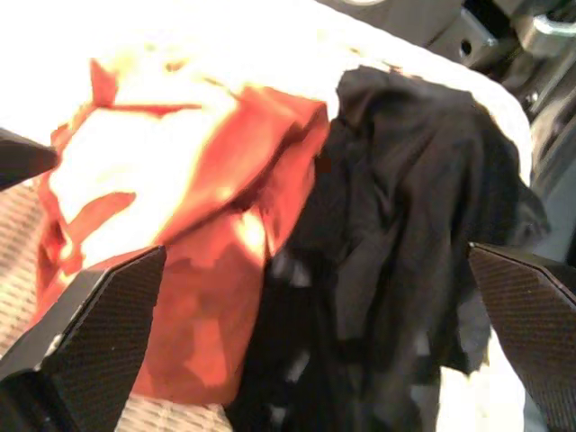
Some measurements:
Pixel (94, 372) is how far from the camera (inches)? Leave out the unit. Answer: 2.7
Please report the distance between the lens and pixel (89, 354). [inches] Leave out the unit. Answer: 2.6
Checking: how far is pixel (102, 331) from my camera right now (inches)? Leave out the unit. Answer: 2.8
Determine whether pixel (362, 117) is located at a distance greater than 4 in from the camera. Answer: Yes
